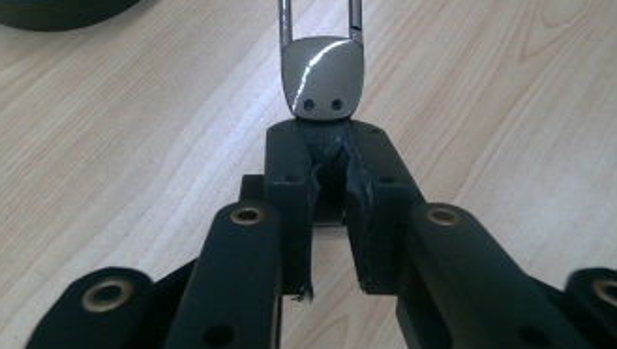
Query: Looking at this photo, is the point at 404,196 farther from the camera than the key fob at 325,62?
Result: No.
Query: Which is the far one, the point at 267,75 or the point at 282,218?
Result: The point at 267,75.
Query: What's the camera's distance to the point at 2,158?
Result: 8.3 inches.
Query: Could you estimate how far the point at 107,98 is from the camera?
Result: 8.7 inches.
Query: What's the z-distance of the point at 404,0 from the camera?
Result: 9.6 inches.
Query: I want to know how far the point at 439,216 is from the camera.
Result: 3.1 inches.
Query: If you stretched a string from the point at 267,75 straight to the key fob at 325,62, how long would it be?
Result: 4.6 inches.
